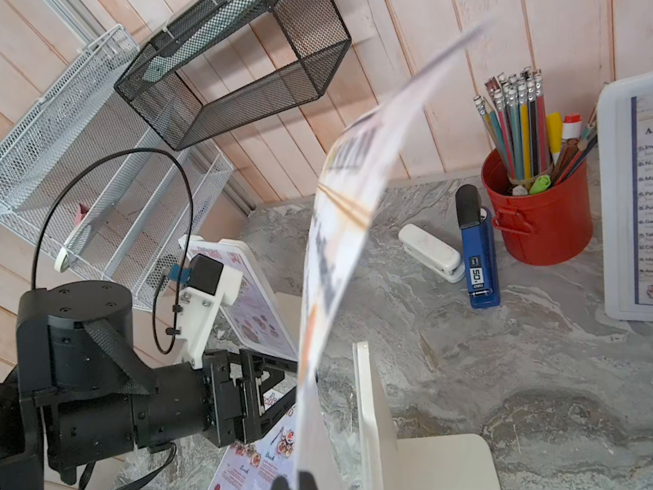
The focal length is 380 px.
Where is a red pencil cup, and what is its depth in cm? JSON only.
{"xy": [536, 218], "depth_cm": 41.3}
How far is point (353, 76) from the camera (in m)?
0.61
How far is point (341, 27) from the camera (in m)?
0.50
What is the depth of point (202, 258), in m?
0.34
